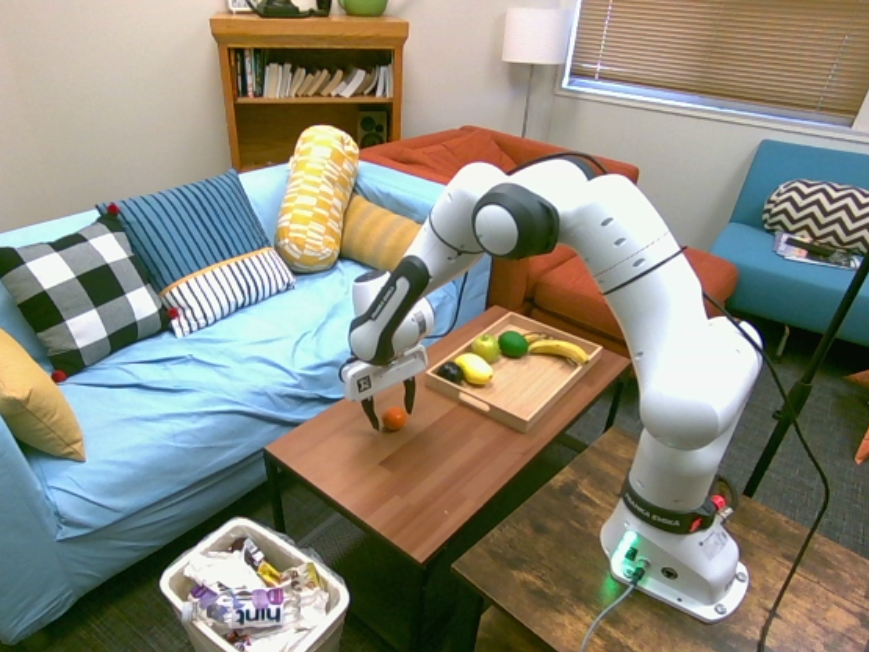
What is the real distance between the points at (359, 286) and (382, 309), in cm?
15.2
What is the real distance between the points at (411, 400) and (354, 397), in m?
0.15
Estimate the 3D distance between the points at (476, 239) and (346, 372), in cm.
43.7
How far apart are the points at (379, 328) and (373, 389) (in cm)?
24.7
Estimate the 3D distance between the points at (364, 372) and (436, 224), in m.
0.40
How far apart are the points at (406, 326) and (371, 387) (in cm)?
21.4
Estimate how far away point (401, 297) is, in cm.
103.6
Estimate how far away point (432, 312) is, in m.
1.19
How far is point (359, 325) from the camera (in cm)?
112.0
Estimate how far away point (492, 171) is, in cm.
91.2
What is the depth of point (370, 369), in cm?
128.6
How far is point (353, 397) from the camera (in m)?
1.29
